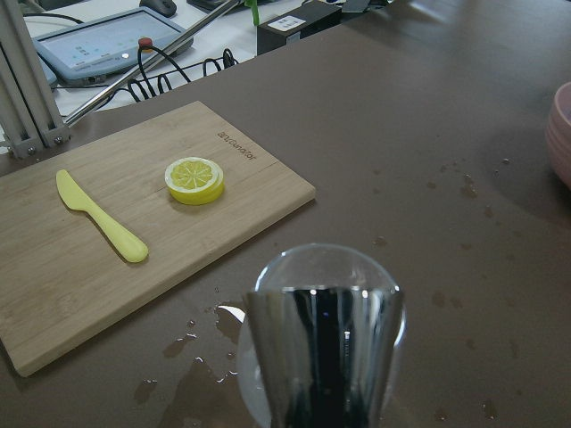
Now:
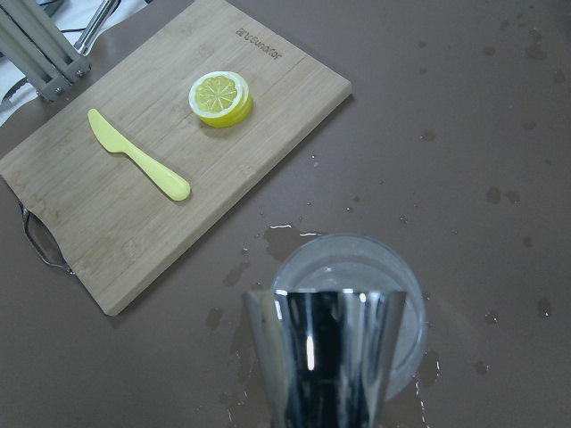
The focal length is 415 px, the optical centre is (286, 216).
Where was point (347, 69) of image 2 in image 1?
[312, 180]
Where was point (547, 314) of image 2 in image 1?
[492, 417]
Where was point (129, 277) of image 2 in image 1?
[57, 333]
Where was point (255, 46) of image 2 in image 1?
[233, 147]
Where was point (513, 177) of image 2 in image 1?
[455, 286]
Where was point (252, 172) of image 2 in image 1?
[214, 247]
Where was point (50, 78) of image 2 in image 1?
[27, 137]
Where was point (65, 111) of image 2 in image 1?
[33, 168]
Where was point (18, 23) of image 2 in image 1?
[18, 80]
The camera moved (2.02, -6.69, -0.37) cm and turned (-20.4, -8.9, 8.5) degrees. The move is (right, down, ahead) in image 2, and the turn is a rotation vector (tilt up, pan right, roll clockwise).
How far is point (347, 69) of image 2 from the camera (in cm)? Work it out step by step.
Same point in image 1: (312, 180)
Lens distortion: small
Corrected for the turn = (312, 180) rotated by (20.4, 8.9, -8.5) degrees = (366, 7)
Parallax in y = 7 − 69 = -62 px
Pixels from centre = 7 − 216 = -209 px
Depth = (focal length × move down − pixels from centre × move ahead) / parallax = (415 × (-6.69) − (-209) × (-0.37)) / (-62) = (-2776.35 − 77.33) / (-62) = -2853.68 / (-62) = 46.0 cm
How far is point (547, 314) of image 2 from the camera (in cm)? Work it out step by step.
Same point in image 1: (492, 417)
Lens distortion: small
Corrected for the turn = (492, 417) rotated by (20.4, 8.9, -8.5) degrees = (574, 230)
Parallax in y = 230 − 314 = -84 px
Pixels from centre = 230 − 216 = 14 px
Depth = (focal length × move down − pixels from centre × move ahead) / parallax = (415 × (-6.69) − 14 × (-0.37)) / (-84) = (-2776.35 − (-5.18)) / (-84) = -2771.17 / (-84) = 33.0 cm
